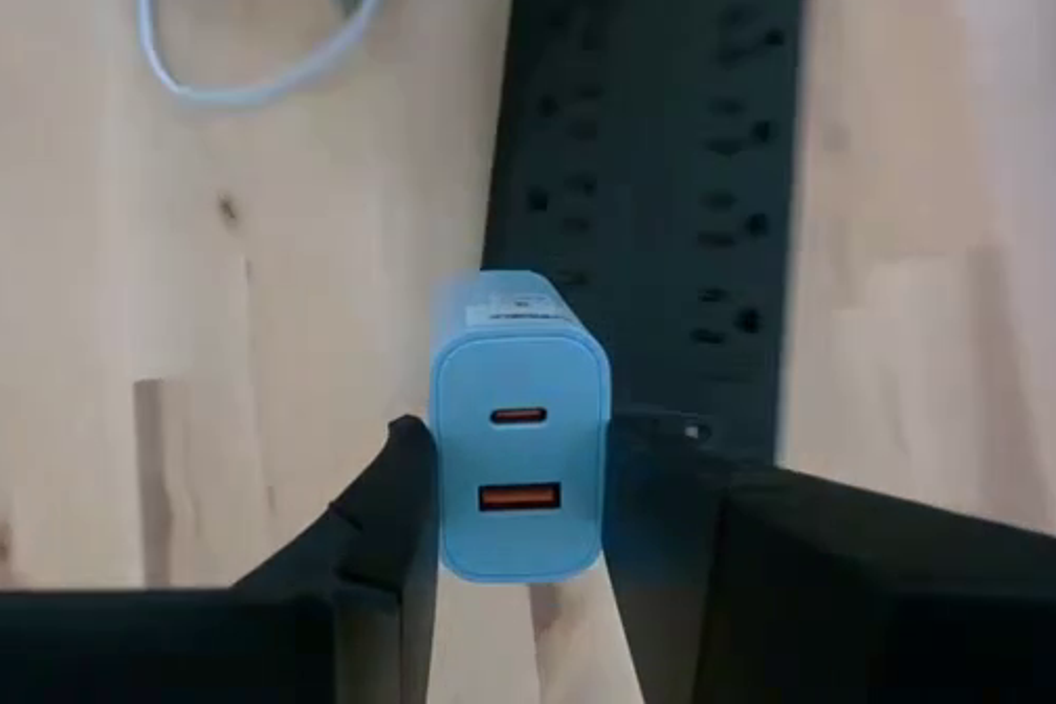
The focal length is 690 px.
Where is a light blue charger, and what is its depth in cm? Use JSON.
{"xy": [520, 392], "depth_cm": 9.9}
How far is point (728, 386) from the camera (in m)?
0.213
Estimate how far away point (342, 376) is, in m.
0.238
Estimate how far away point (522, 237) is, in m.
0.223
